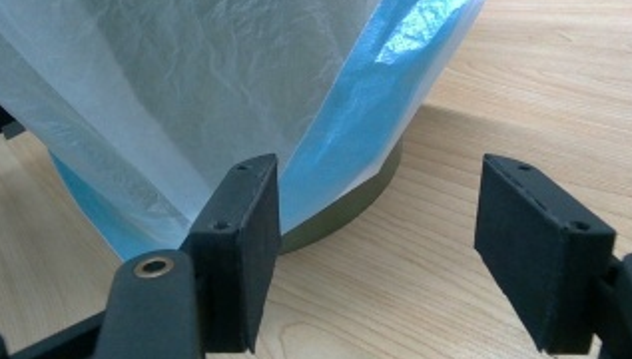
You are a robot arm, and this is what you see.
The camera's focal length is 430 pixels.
1. depth from camera for the spot at (x=246, y=198)
A: 3.4 cm
B: 5.4 cm
C: 8.4 cm
D: 2.2 cm
C: 8.4 cm
2. Looking at this photo, what's the depth of the bench near (x=619, y=94)?
A: 13.7 cm
B: 24.1 cm
B: 24.1 cm
3. distance from camera to the round bin near (x=359, y=200)?
A: 7.3 cm
B: 22.3 cm
C: 12.8 cm
D: 4.2 cm
B: 22.3 cm
4. What's the straight distance from the round bin near (x=359, y=200) over to the spot at (x=246, y=198)?
A: 28.3 cm
B: 14.4 cm
B: 14.4 cm
5. checking depth order, the spot at (x=242, y=224) or the spot at (x=64, y=256) nearer the camera?
A: the spot at (x=242, y=224)
B: the spot at (x=64, y=256)
A: the spot at (x=242, y=224)
6. camera to the spot at (x=519, y=224) distance pls
A: 14.8 cm
B: 8.2 cm
B: 8.2 cm
